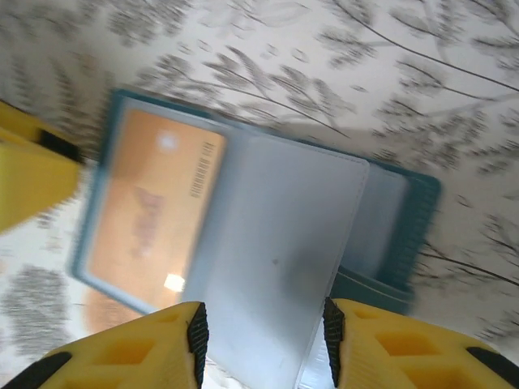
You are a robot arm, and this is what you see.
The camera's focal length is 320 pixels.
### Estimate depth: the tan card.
146 millimeters

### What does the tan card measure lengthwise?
86 millimeters

